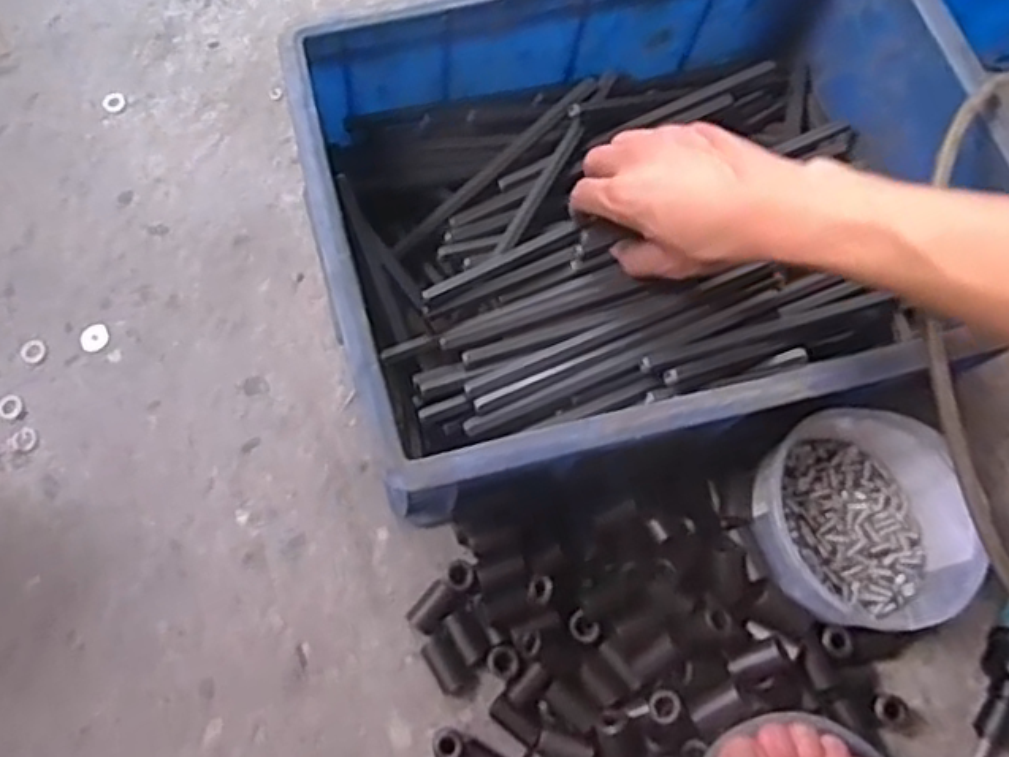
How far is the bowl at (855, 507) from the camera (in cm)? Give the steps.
Opposite edges: (749, 527), (975, 527)
Real size ~ 13.4 cm
Size in the image = 975 - 749 = 226 px
Focal length ~ 890 px
Distance from the camera = focal length * real size / size in the image = 890 * 13.4 / 226 = 52.8 cm
